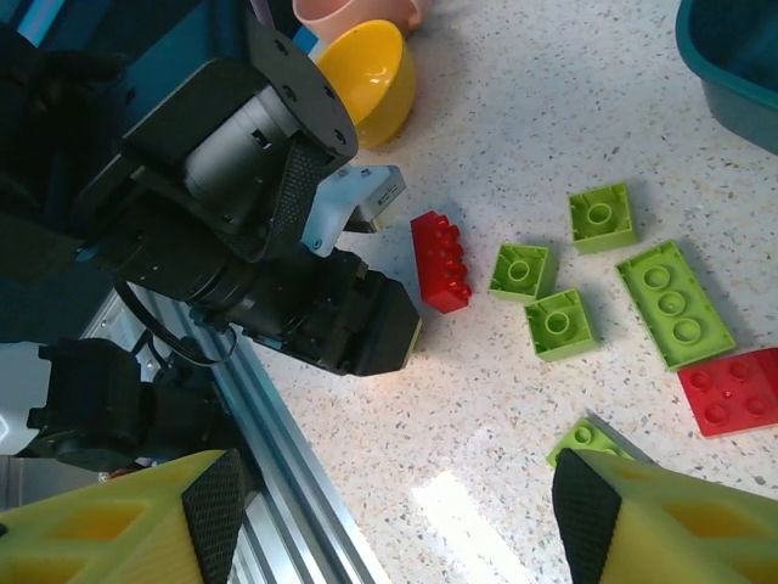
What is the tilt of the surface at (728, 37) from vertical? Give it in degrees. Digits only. 8
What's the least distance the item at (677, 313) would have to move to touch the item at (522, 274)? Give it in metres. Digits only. 0.034
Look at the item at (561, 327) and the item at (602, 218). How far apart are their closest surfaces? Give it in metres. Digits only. 0.023
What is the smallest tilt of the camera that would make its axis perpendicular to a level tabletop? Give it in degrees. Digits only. 41
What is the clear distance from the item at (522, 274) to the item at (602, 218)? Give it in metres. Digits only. 0.013
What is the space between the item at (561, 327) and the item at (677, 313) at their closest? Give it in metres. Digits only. 0.023
